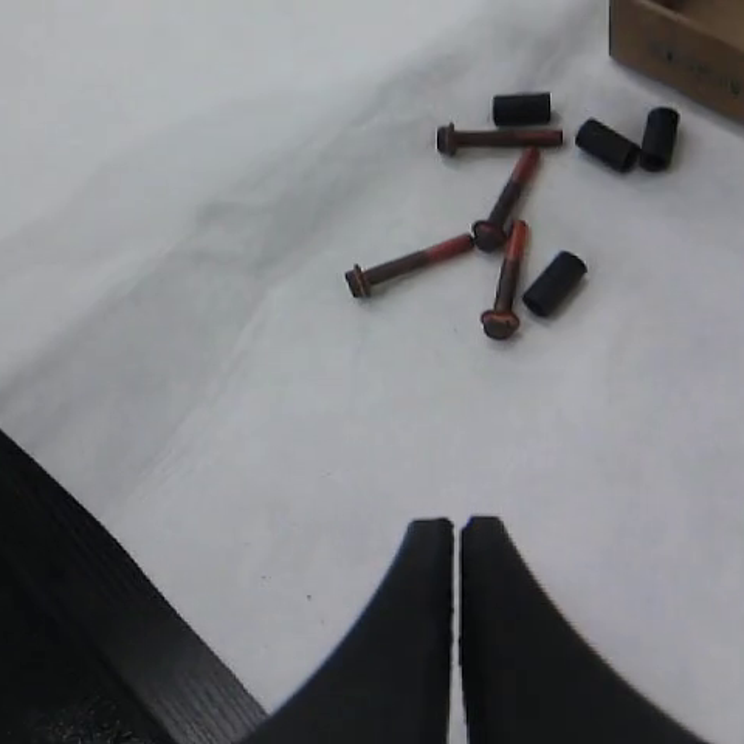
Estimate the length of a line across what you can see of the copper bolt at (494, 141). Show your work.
Physical size ≈ 6.3 cm
Edges: (438, 138), (560, 146)
Apparent size = sqrt((560 - 438)^2 + (146 - 138)^2) = 122 px
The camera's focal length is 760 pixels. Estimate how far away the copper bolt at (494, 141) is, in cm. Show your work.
Distance = focal length * physical size / apparent size = 760 * 6.3 / 122 = 39.2 cm
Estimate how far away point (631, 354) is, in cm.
33.9
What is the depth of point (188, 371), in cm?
38.3
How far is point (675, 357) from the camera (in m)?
0.336
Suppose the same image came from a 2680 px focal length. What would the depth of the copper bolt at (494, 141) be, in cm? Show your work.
Distance = focal length * physical size / apparent size = 2680 * 6.3 / 122 = 138.4 cm
